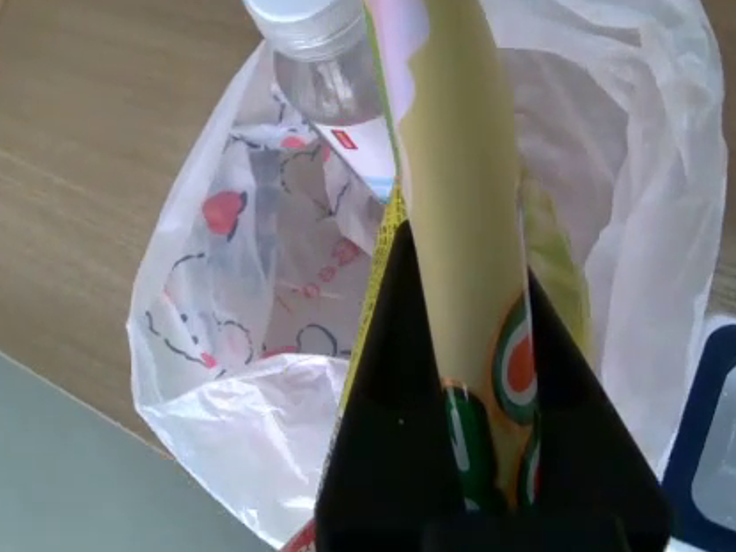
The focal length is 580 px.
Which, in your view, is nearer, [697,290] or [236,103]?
[697,290]

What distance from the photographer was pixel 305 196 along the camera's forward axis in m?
0.332

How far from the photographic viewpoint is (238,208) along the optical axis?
30.5cm

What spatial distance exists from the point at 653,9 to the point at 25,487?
143.7 cm

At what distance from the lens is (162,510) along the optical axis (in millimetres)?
1136

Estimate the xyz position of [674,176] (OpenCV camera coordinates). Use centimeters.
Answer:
(12.3, -4.0, 22.3)

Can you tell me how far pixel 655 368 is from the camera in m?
0.218

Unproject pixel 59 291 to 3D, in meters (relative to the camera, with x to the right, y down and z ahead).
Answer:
(-0.220, 0.011, 0.424)

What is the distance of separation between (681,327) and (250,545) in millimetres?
1030

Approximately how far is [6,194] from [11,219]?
23 mm

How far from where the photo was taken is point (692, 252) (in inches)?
8.40

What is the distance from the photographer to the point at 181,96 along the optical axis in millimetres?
423

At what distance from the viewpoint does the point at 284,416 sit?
262 mm

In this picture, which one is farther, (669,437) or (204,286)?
(204,286)

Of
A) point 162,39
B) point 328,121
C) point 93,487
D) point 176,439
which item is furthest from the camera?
point 93,487

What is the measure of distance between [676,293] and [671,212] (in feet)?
0.109

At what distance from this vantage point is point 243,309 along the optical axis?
32.1 centimetres

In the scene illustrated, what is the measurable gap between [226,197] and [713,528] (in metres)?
0.264

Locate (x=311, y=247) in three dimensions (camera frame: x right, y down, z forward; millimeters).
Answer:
(-33, -17, 346)

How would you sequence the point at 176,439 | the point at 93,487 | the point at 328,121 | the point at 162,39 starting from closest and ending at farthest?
the point at 328,121, the point at 176,439, the point at 162,39, the point at 93,487

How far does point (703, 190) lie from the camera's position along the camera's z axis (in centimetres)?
21.4

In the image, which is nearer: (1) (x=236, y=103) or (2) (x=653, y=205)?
(2) (x=653, y=205)

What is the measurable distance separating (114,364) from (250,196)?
172 millimetres
